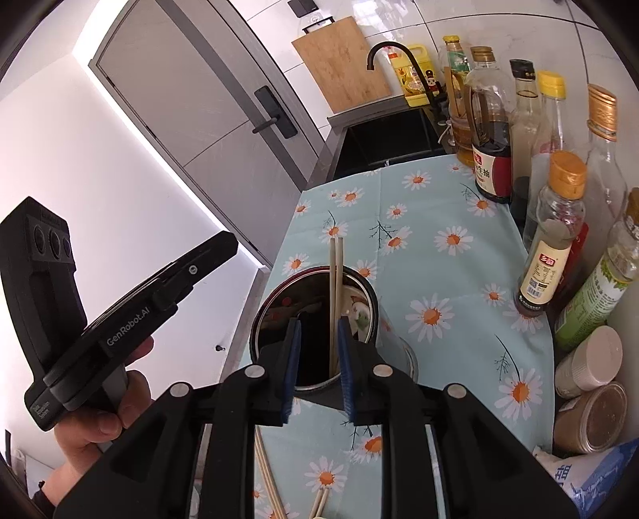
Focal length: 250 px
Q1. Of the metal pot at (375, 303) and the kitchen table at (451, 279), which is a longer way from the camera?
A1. The kitchen table

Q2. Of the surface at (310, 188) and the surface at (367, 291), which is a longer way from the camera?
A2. The surface at (310, 188)

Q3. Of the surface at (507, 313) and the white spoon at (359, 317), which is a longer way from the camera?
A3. The surface at (507, 313)

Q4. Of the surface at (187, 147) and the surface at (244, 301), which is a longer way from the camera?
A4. The surface at (244, 301)

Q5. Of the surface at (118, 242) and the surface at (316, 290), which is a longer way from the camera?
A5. The surface at (118, 242)

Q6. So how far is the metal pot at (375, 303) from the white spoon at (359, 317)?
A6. 3.1 cm

